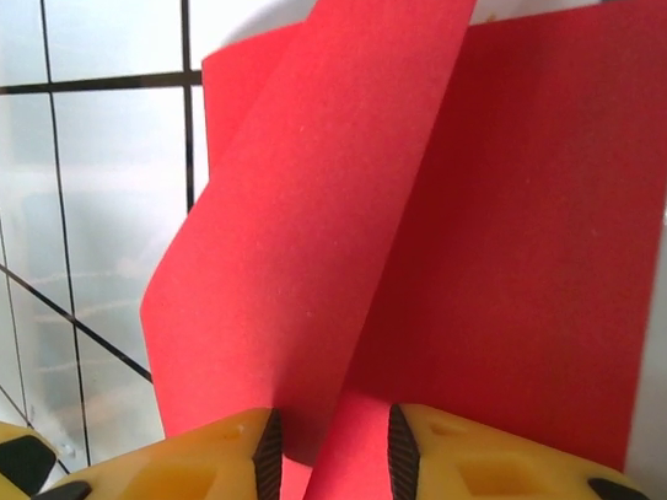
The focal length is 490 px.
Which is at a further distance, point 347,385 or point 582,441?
point 347,385

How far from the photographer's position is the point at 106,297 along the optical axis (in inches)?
7.33

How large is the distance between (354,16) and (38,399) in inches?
11.69

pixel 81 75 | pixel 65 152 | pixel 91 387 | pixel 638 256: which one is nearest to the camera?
pixel 638 256

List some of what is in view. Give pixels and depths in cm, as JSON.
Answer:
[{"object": "paper", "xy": [522, 224], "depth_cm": 7.4}]

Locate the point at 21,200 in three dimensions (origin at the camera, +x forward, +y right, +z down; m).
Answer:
(0.238, -0.156, -0.025)

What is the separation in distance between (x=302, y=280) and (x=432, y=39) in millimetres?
44

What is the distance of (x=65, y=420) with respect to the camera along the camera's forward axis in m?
0.25

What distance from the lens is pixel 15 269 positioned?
26.7 cm

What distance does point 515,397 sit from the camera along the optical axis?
0.08 m

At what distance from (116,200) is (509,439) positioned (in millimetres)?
145

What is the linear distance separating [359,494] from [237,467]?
0.04 m

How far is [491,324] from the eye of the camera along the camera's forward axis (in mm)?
80

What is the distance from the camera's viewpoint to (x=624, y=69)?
0.06 metres

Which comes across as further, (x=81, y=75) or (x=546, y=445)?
(x=81, y=75)

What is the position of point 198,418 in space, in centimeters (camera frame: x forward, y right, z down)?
(11.5, -3.2, 4.0)

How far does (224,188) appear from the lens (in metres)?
0.09

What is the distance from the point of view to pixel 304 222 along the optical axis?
0.09m
